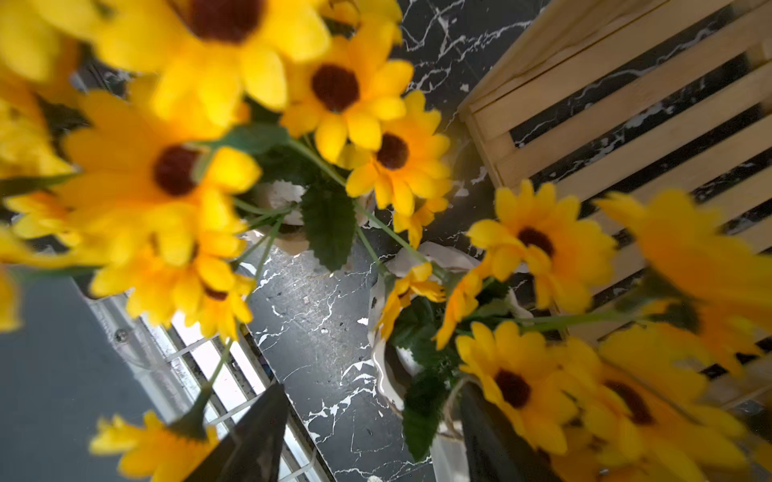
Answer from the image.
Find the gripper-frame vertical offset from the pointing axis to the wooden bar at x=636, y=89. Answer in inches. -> You'd move 3.7in up.
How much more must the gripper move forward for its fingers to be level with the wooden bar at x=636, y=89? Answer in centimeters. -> Something like 14.2cm.
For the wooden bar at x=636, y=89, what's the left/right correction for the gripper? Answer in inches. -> Approximately 6.8in right.
